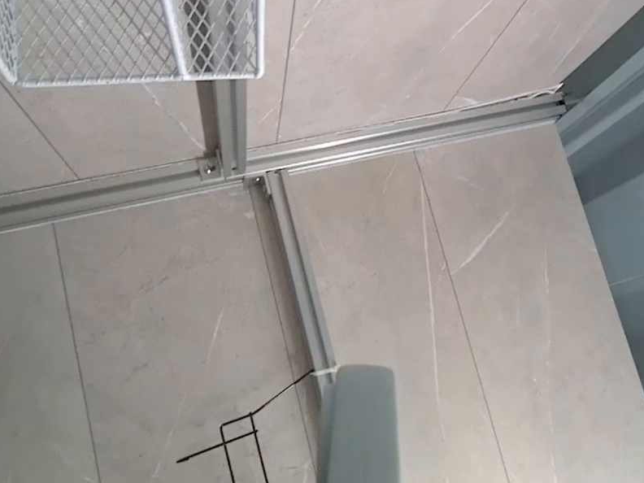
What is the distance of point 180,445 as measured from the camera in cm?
68.7

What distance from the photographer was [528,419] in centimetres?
74.8

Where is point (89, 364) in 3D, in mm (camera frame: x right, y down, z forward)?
(-286, 144, 697)

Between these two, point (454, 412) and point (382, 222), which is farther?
point (382, 222)

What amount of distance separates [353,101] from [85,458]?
52.3 centimetres

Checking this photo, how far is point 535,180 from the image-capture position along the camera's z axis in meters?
0.839

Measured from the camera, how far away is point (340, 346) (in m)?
0.738

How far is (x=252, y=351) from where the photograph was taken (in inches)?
28.51

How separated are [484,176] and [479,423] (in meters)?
0.343

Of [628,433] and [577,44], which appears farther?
[628,433]

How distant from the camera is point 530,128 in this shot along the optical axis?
859 millimetres

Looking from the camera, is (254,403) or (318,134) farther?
(318,134)

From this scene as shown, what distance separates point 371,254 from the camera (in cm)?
77.5

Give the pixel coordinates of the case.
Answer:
[357,476]

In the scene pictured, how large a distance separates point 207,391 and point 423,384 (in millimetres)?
289

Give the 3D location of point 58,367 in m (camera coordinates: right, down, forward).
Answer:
(-0.321, 0.145, 0.692)

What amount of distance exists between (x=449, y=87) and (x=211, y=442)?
532mm

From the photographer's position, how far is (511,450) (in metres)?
0.735
